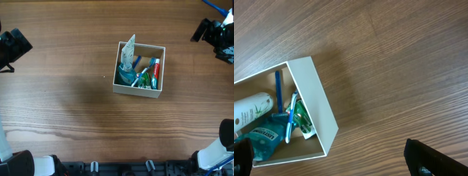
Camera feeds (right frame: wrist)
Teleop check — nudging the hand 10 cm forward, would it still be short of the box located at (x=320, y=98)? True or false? True.
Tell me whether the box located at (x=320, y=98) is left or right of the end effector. It's left for the box located at (x=320, y=98).
